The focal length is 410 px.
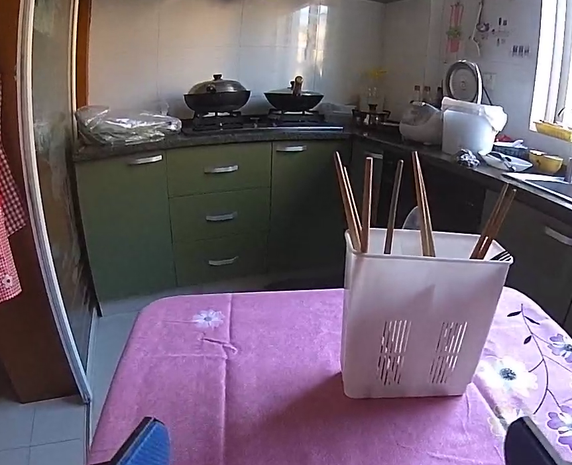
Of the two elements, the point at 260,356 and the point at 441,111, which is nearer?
the point at 260,356

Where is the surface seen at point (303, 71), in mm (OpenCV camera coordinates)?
(82, -964, 2292)

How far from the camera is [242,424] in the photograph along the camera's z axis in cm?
34.5

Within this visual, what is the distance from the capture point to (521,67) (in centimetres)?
152.5

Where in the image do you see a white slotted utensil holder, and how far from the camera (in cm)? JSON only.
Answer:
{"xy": [424, 316], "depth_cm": 33.3}

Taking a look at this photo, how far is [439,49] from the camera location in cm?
198.6

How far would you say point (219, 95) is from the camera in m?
1.83

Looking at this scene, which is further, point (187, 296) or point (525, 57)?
point (525, 57)

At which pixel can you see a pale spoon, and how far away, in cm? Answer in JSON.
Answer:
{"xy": [412, 220], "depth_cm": 36.9}

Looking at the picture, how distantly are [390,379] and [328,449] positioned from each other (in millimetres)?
93

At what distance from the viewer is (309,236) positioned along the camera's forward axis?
6.768 ft

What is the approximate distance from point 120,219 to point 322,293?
4.560ft

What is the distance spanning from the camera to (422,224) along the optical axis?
355mm

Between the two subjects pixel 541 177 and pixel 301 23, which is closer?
pixel 541 177

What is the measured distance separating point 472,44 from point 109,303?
2201 mm

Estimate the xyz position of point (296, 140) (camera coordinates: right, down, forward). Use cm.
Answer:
(4.2, -42.7, 186.1)

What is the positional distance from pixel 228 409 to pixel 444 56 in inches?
85.62

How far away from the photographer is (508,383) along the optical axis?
38.2 cm

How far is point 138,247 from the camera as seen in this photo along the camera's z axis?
70.45 inches
